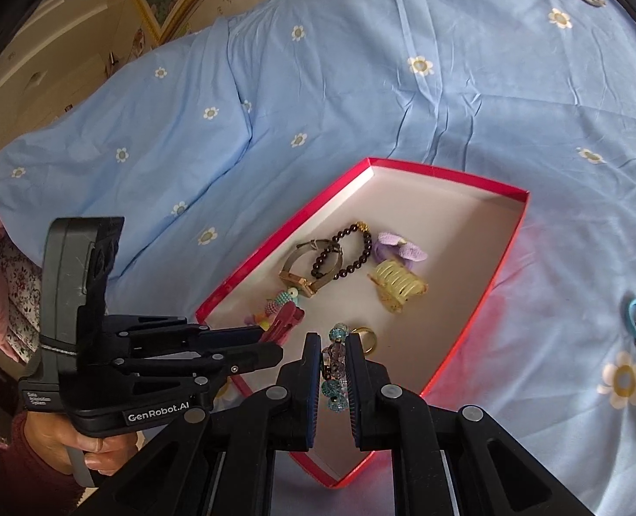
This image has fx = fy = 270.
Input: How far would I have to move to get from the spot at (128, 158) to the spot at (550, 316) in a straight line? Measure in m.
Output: 0.901
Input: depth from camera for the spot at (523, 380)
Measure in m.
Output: 0.115
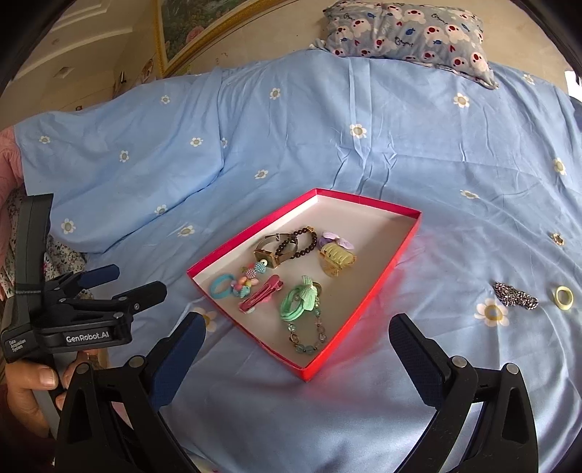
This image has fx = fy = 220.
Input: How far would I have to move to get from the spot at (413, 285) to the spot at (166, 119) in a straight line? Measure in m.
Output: 0.982
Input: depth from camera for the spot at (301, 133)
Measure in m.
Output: 0.608
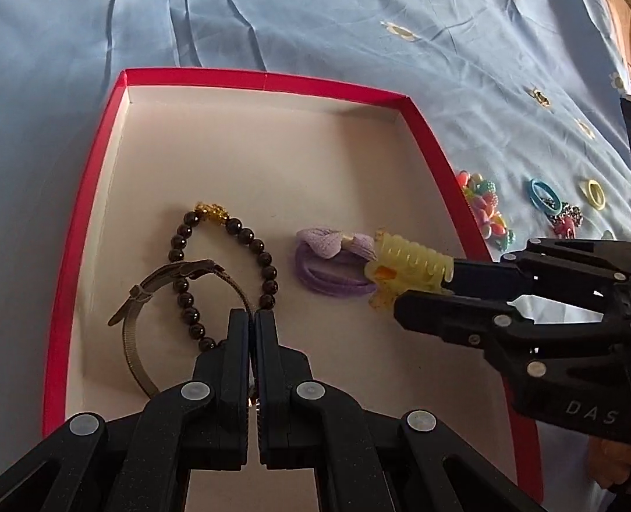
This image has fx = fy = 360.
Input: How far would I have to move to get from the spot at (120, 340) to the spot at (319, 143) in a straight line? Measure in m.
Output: 0.172
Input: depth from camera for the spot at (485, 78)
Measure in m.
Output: 0.355
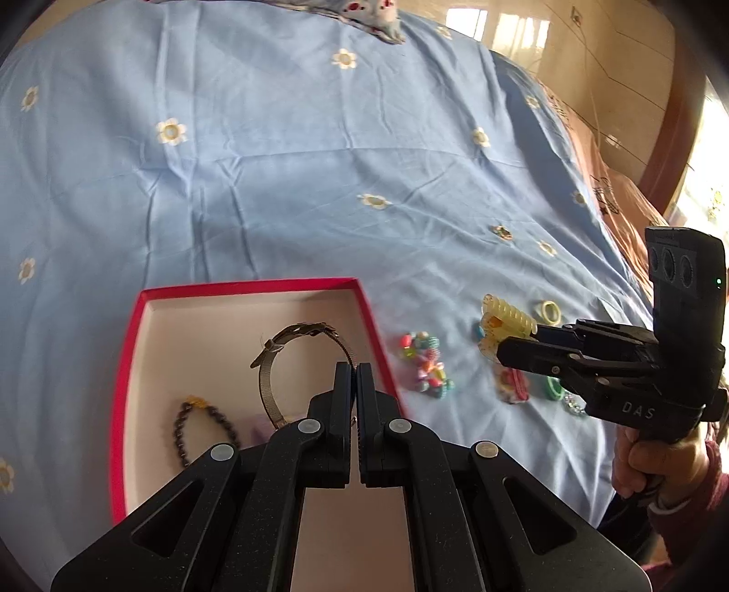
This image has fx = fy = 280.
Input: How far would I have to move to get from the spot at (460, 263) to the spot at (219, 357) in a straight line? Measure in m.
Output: 0.284
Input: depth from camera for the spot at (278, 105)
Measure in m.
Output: 0.360
